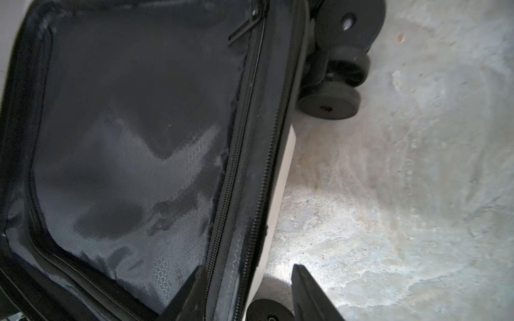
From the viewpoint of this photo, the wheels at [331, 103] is 17.0 cm away.
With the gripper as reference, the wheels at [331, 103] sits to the right.
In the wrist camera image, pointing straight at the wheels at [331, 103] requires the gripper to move up.
